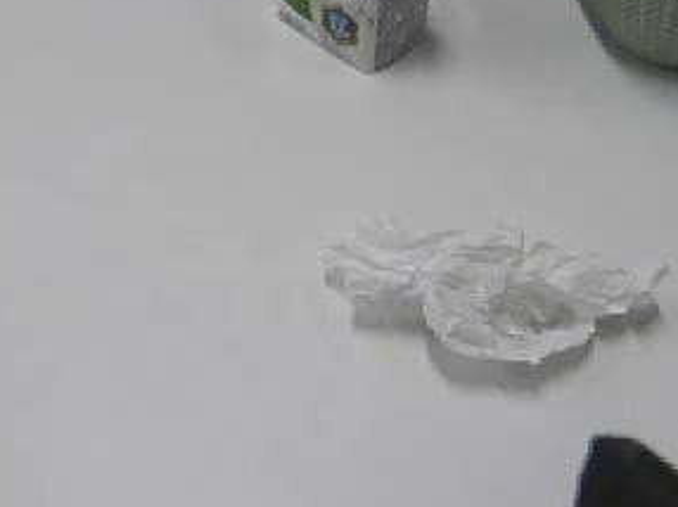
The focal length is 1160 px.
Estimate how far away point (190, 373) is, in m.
0.42
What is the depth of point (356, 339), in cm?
43.2
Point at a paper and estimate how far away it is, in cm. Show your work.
Location: (503, 297)
Edge pixels: (326, 273), (634, 311)
Apparent size = sqrt((634 - 326)^2 + (311 - 273)^2) = 310 px
True size ≈ 11.3 cm
Distance from the camera = focal length * true size / apparent size = 1160 * 11.3 / 310 = 42.3 cm
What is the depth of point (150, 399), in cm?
41.7
